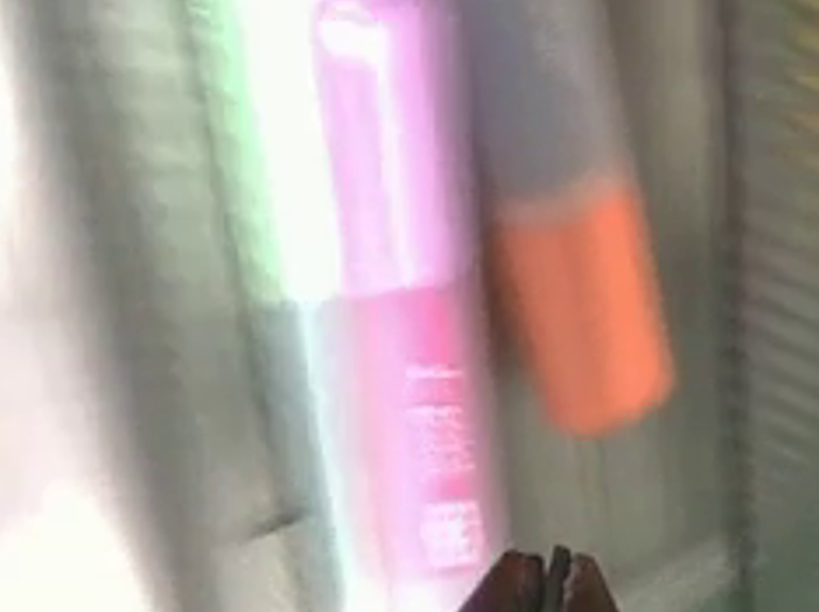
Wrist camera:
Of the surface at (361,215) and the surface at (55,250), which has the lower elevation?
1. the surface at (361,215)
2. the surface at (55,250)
2
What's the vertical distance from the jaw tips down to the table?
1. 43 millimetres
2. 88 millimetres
2
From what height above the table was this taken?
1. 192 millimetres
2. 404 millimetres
1
